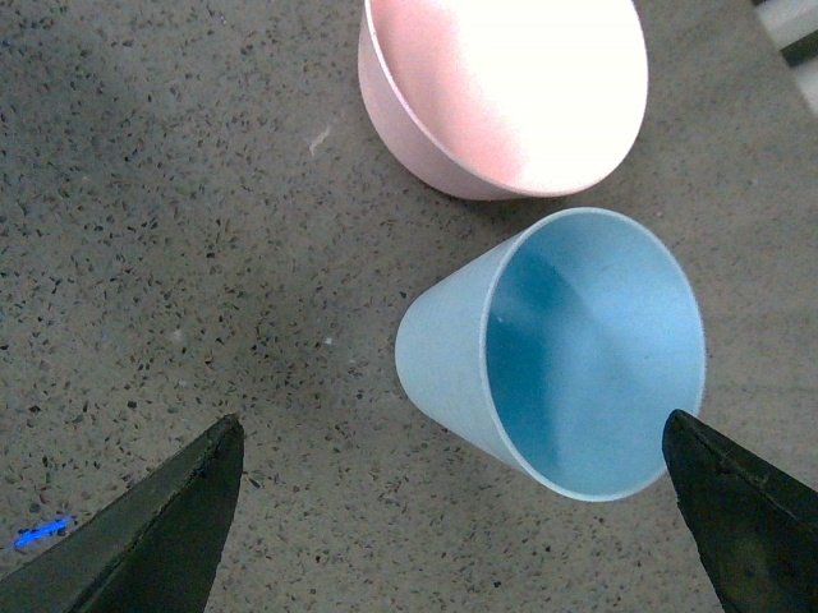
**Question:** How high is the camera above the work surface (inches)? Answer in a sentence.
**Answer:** The camera is 7.3 inches above the work surface.

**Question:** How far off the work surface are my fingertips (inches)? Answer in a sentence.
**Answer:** The fingertips are 3.8 inches off the work surface.

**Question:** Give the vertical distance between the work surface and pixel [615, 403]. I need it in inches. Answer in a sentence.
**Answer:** Relative to the work surface, the height of pixel [615, 403] is 2.5 inches.

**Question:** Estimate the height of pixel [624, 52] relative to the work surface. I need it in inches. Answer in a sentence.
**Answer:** Relative to the work surface, the height of pixel [624, 52] is 1.7 inches.

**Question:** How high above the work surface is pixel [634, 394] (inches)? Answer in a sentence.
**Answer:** Relative to the work surface, the height of pixel [634, 394] is 2.7 inches.

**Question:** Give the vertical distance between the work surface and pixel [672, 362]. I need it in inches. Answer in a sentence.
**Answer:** Measured up from the work surface, pixel [672, 362] is at 3.1 inches.

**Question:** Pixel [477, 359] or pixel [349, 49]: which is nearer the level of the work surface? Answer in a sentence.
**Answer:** The one that's lower is pixel [349, 49].

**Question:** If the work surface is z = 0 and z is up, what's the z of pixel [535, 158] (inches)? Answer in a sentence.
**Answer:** Relative to the work surface, the height of pixel [535, 158] is 0.6 inches.

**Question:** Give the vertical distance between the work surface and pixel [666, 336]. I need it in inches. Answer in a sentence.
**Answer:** Measured up from the work surface, pixel [666, 336] is at 3.0 inches.

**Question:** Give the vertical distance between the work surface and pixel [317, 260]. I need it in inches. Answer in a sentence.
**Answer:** Relative to the work surface, the height of pixel [317, 260] is 0.0 inches.

